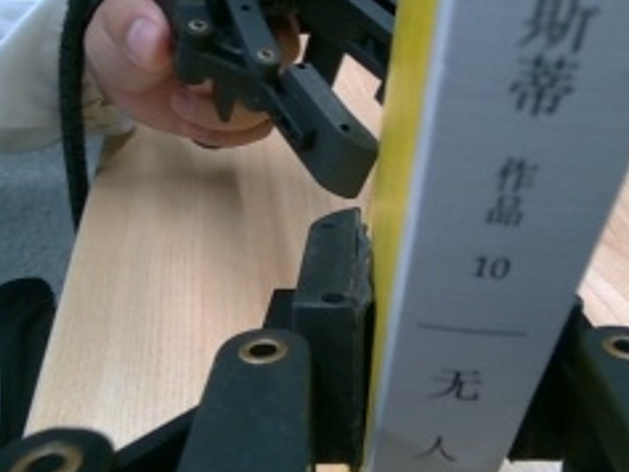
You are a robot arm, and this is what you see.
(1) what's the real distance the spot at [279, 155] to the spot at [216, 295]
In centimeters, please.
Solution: 12.0 centimeters
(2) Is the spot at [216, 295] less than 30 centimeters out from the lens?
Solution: yes
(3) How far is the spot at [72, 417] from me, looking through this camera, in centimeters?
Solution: 20.9 centimeters
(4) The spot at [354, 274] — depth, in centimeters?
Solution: 8.2 centimeters
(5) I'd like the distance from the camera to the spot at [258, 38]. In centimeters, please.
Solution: 18.3 centimeters
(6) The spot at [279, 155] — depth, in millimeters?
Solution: 347 millimeters
